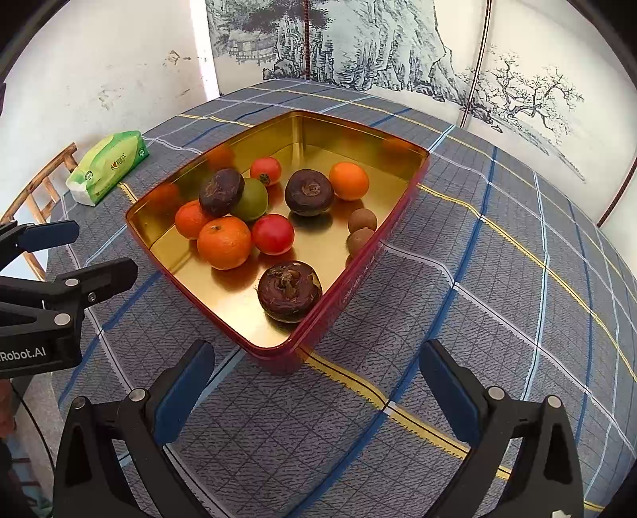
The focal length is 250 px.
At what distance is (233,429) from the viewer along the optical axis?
0.373ft

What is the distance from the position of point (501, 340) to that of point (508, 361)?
0.019 meters

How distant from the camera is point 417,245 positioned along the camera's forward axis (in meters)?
0.196

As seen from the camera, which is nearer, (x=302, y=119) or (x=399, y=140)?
(x=399, y=140)

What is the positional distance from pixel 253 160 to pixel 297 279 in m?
0.179

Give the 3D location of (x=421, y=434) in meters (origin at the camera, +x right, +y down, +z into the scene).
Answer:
(0.064, 0.100, 0.115)

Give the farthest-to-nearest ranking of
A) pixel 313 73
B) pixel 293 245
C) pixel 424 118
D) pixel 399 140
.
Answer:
pixel 313 73 → pixel 424 118 → pixel 399 140 → pixel 293 245

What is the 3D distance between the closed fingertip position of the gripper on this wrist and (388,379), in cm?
5.0

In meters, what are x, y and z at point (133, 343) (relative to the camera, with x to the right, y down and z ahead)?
(-0.140, 0.056, 0.143)

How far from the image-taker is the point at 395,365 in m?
0.135

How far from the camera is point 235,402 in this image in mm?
126

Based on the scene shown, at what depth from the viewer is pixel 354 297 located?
6.72 inches

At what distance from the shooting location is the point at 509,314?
0.159m

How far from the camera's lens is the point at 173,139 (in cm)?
33.4

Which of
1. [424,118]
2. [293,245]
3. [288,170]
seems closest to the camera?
[293,245]

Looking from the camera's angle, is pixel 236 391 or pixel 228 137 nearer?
pixel 236 391

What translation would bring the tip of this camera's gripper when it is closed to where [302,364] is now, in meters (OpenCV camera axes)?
(-0.010, 0.021, 0.014)

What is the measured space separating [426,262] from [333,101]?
1.392 feet

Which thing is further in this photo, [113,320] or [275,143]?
[275,143]

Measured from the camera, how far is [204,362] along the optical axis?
8.7cm

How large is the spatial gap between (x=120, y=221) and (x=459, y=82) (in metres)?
0.743

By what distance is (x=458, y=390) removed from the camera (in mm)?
66

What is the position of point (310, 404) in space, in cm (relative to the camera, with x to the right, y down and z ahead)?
(-0.3, 7.4, 12.2)

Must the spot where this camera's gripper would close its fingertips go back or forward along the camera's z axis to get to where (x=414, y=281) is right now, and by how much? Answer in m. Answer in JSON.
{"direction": "forward", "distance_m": 0.041}

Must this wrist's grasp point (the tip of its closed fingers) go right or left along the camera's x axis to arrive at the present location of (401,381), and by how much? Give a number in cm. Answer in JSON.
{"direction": "right", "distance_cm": 5.2}

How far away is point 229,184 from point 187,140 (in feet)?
0.908

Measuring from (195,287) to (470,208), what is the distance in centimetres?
28.4
